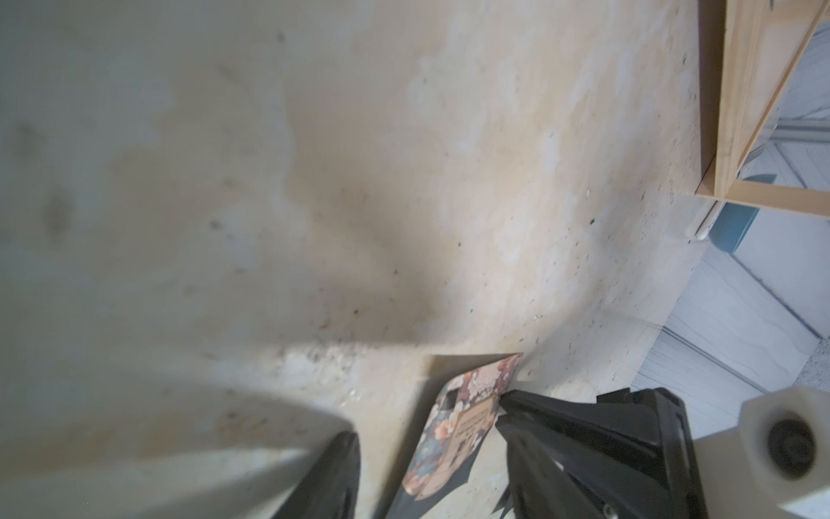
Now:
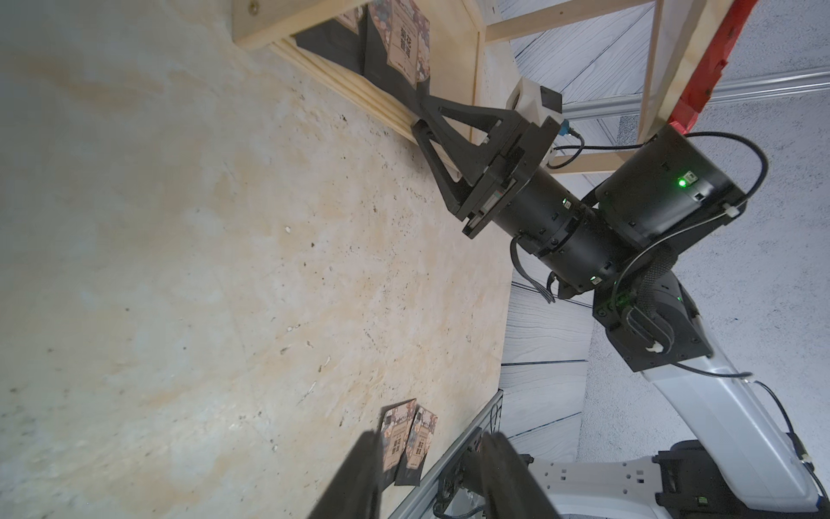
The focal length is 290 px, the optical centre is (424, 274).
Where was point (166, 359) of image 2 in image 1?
[456, 320]
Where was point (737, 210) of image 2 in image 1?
moved
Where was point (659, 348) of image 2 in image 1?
moved
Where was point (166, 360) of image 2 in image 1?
[456, 321]
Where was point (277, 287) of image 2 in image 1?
[551, 266]
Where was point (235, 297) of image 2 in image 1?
[523, 265]
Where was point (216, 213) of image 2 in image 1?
[561, 147]
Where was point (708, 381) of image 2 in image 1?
moved
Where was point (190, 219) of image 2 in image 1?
[544, 146]
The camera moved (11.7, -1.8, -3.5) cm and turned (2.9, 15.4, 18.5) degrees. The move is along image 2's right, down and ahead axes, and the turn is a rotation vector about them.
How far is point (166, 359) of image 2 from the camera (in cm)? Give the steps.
Match in image 1: (456, 320)
Lens distortion: small
With the camera's turn undone = (456, 320) rotated by (-2.9, -15.4, -18.5) degrees = (394, 335)
Shift in x = 394 - 166 = 228 px
Pixels from centre = 394 - 424 = -30 px
Depth = (focal length × move right - pixels from centre × move ahead) / shift = (290 × 11.7 - (-30) × (-3.5)) / 228 = (3393 - 105) / 228 = 3288 / 228 = 14.4 cm
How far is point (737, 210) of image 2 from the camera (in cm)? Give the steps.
Match in image 1: it moved, so can't triangulate
Depth by eye ≈ 18.1 cm
